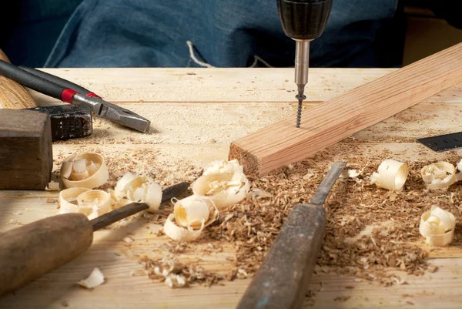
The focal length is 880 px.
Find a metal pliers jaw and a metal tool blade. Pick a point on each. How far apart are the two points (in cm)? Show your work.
Metal pliers jaw: at (113, 112), depth ≈ 84.7 cm
Metal tool blade: at (135, 207), depth ≈ 68.9 cm
Gap in the image plane ≈ 9.0 cm
Depth gap = 84.7 - 68.9 = 15.8 cm
Straight-line distance = sqrt(gap in the image plane^2 + depth gap^2) = sqrt(9.0^2 + 15.8^2) = 18.2 cm
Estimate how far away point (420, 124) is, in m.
0.887
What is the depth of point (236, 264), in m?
0.648
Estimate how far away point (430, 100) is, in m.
0.951
